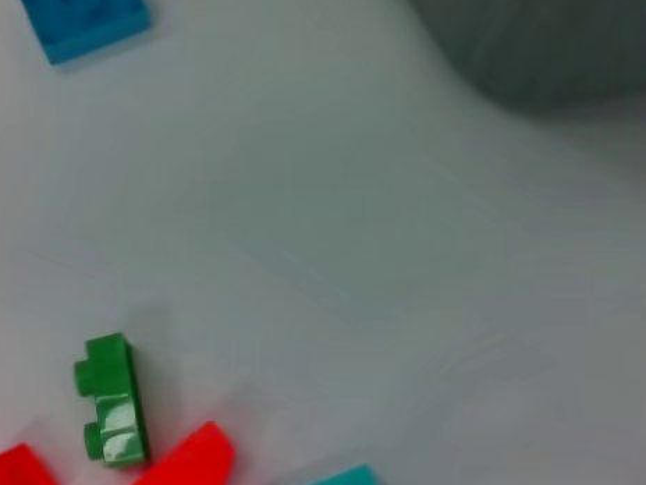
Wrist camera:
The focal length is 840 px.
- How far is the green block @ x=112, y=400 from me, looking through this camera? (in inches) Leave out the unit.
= 8.1
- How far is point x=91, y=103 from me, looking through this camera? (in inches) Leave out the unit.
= 9.7
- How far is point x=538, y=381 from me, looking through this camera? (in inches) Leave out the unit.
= 8.9
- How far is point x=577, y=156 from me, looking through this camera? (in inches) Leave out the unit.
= 9.8
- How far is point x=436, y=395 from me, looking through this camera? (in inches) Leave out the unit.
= 8.8
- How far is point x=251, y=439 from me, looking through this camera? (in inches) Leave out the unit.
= 8.6
